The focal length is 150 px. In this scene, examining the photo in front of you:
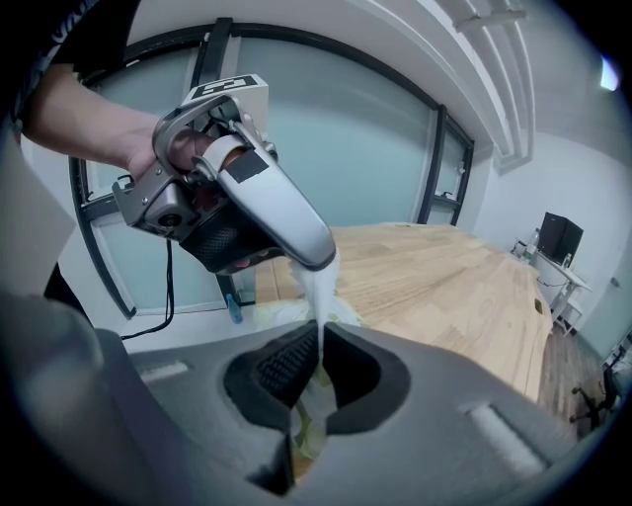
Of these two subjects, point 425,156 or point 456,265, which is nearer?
point 456,265

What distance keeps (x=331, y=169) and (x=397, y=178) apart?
625 millimetres

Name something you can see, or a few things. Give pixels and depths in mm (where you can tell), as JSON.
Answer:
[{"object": "table", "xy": [444, 287], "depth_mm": 278}, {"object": "pack", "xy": [271, 315]}, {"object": "white wet wipe", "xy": [319, 295], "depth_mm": 86}]

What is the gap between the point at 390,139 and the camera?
0.917 metres

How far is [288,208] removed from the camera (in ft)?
0.308

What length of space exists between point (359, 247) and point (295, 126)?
76.1 centimetres

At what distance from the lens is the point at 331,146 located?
2.661ft

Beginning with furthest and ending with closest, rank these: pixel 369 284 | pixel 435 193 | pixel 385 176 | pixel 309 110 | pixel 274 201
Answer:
pixel 435 193
pixel 385 176
pixel 309 110
pixel 369 284
pixel 274 201

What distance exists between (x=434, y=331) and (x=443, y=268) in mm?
266

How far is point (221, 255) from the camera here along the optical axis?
0.389ft

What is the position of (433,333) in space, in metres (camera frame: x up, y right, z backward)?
(-0.129, 0.172, -0.174)

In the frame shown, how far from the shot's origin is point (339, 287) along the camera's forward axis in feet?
0.875

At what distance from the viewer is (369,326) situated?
19.1 cm

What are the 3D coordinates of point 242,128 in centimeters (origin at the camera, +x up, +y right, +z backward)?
(9.1, -5.9, -8.9)

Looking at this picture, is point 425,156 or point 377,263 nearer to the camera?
point 377,263

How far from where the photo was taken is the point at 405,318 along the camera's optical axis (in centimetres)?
20.3

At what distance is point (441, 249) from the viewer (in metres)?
0.486

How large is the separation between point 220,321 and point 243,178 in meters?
1.191
